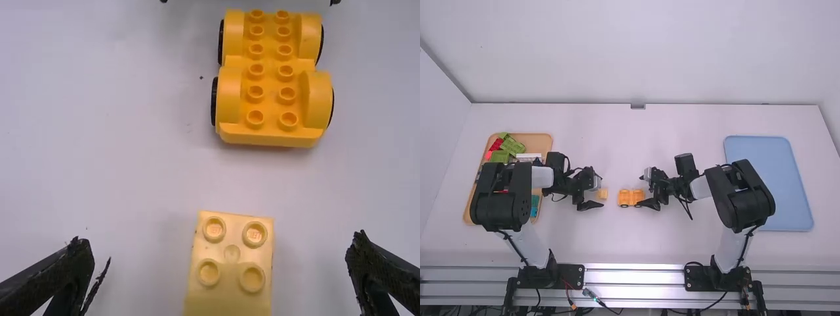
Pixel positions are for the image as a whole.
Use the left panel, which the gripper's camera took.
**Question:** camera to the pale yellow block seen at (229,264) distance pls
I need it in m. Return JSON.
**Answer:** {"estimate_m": 0.099}

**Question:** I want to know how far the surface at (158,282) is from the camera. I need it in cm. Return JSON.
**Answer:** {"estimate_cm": 11.4}

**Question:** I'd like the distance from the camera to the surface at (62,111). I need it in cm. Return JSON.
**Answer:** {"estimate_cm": 15.9}

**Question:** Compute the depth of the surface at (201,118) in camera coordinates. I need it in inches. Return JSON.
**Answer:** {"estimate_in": 6.1}

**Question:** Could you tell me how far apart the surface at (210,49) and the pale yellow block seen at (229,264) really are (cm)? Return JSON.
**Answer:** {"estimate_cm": 14.5}

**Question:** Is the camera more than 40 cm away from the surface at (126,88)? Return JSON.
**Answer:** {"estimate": false}

